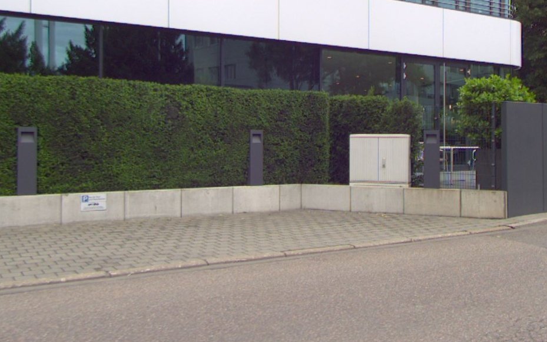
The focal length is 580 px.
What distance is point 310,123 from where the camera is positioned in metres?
11.2

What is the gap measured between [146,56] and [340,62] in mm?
12338

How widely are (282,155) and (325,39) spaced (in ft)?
13.8

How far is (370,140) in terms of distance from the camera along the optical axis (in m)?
10.9

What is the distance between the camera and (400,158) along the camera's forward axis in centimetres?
1067

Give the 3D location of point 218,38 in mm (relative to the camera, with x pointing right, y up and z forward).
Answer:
(-1233, 2841, 12765)

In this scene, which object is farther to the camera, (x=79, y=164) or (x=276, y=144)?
(x=276, y=144)

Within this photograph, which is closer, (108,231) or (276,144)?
(108,231)

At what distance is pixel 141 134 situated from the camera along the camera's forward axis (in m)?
9.72

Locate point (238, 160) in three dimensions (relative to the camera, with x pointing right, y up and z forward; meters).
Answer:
(-0.65, 0.20, 10.74)

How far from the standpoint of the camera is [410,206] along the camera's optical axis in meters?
10.5

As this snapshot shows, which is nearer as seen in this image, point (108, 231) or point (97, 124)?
point (108, 231)

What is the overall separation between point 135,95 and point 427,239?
16.9 ft

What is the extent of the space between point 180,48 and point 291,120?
2177 cm

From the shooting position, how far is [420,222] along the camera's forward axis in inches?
361

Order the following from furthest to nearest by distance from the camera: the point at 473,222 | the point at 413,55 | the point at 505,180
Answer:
the point at 413,55 → the point at 505,180 → the point at 473,222

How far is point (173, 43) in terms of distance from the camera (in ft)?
102

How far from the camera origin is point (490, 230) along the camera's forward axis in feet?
28.7

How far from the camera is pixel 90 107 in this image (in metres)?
9.29

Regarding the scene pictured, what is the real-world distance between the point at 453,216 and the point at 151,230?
196 inches

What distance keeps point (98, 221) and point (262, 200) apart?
313cm

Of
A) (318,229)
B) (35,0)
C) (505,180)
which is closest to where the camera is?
(318,229)

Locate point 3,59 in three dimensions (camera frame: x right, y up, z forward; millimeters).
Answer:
(-13826, 5505, 29524)
